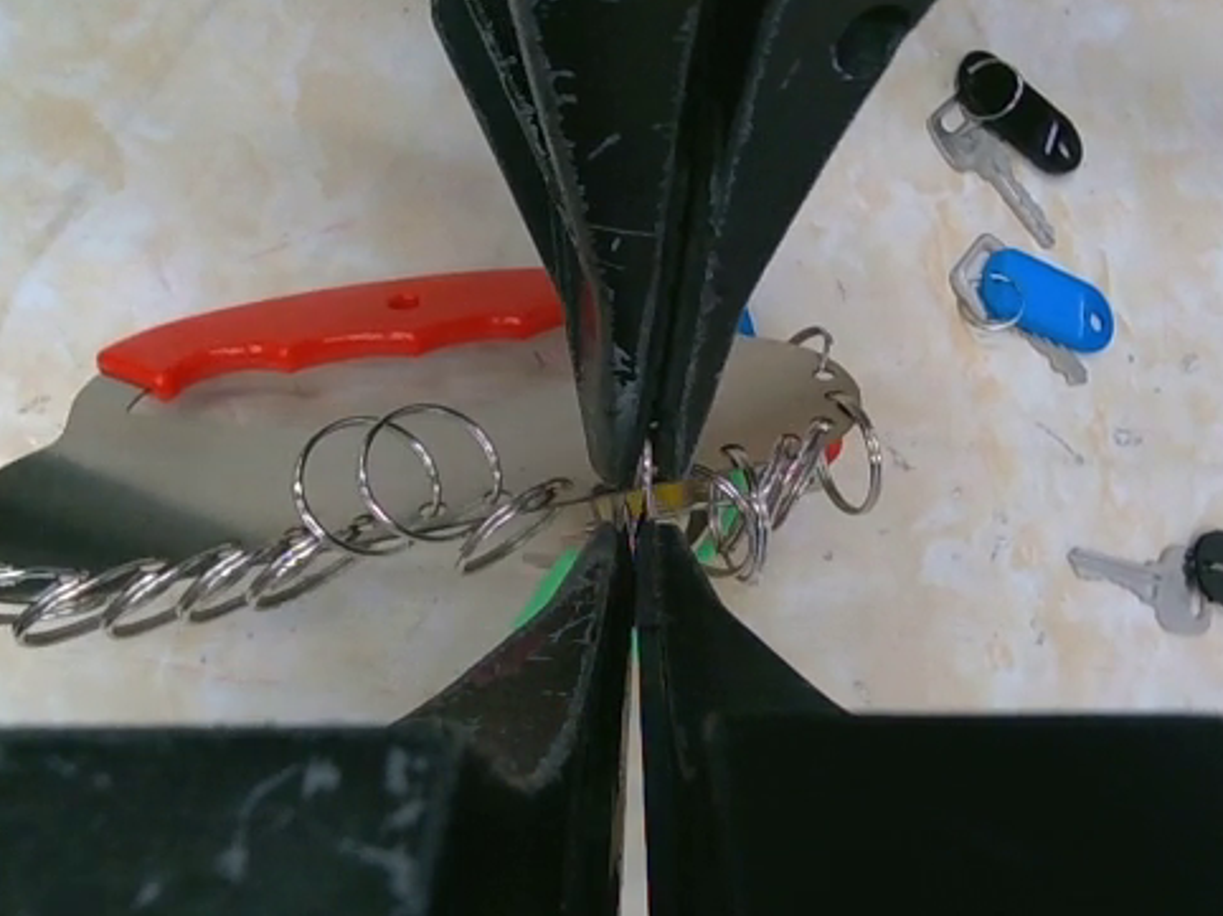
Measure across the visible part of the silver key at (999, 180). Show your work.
Physical size ≈ 5.1 cm
Endpoints: (933, 114), (1053, 234)
Size in the image = √((1053 - 933)² + (234 - 114)²) = 170 px
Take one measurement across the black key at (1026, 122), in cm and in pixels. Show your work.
Physical size ≈ 4.7 cm
Endpoints: (961, 64), (1074, 166)
Size in the image = √((1074 - 961)² + (166 - 64)²) = 152 px
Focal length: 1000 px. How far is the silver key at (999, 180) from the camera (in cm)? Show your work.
Depth = focal length · physical size / size in the image = 1000 · 5.1 / 170 = 30.0 cm
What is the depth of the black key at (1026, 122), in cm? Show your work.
Depth = focal length · physical size / size in the image = 1000 · 4.7 / 152 = 30.9 cm
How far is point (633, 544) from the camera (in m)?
0.134
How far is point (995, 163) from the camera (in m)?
0.292
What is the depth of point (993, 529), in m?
0.272
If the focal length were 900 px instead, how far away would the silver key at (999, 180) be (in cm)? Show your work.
Depth = focal length · physical size / size in the image = 900 · 5.1 / 170 = 27.0 cm
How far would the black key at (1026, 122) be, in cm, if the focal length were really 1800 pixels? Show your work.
Depth = focal length · physical size / size in the image = 1800 · 4.7 / 152 = 55.7 cm
